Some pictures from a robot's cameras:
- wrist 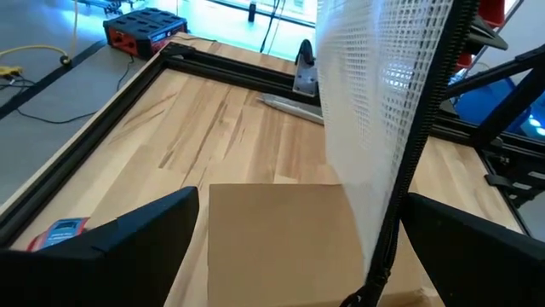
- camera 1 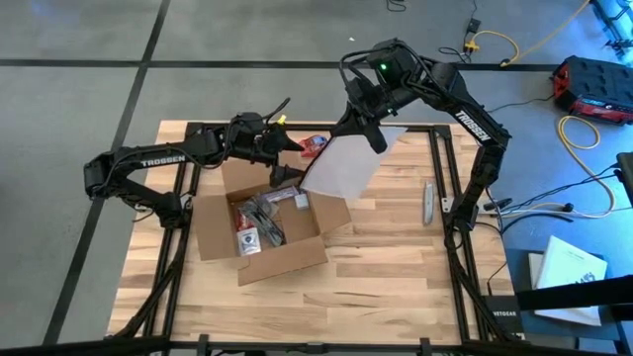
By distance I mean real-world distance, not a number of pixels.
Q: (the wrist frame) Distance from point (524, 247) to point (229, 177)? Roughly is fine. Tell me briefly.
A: It's about 15 in.
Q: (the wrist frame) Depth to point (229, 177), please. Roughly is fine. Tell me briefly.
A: Roughly 17 in.
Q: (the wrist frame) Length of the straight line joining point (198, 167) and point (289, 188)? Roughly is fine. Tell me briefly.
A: They're about 8 in apart.
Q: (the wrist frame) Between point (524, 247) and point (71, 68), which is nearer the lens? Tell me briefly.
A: Point (524, 247).
